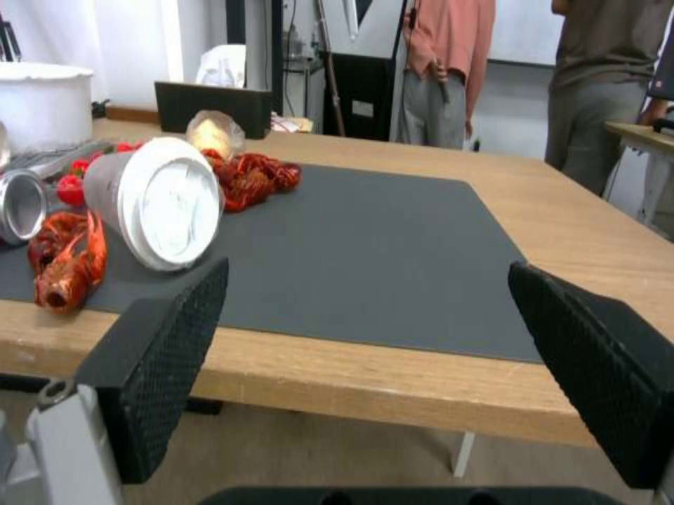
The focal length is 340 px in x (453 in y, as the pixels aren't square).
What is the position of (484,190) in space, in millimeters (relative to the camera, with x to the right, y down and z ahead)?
(231, -73, 537)

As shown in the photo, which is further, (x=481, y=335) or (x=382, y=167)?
(x=382, y=167)

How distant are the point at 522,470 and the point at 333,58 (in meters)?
2.311

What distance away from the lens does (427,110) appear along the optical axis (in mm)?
1725

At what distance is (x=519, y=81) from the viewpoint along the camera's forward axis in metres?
2.653

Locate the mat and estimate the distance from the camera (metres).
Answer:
(364, 246), 0.355 metres

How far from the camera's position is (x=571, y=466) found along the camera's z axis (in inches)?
41.91

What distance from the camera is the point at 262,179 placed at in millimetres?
422

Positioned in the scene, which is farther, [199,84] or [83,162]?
[199,84]

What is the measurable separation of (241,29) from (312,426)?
2.989ft

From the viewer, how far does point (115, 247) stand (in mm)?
316

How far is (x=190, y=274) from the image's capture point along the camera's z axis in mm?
295

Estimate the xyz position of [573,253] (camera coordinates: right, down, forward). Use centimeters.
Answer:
(25.9, 0.1, 37.2)

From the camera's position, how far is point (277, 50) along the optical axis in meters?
1.328

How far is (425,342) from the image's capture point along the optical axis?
0.243 meters

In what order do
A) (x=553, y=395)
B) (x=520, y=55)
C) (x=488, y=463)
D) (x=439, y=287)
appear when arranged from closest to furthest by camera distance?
(x=553, y=395)
(x=439, y=287)
(x=488, y=463)
(x=520, y=55)

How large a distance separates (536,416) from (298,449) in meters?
0.958

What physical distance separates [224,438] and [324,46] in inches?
84.23
